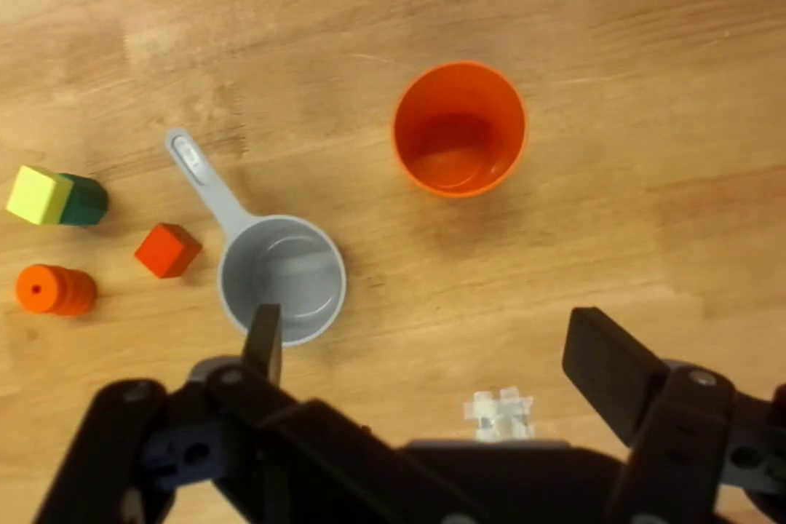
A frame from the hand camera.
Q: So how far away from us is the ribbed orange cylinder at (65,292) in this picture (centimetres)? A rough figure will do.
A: 40 cm
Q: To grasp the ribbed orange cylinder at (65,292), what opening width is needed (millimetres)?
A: 37 mm
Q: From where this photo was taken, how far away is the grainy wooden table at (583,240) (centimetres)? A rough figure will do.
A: 37 cm
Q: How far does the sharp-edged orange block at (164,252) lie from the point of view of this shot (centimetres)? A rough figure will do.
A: 39 cm
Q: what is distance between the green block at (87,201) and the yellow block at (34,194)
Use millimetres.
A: 42 mm
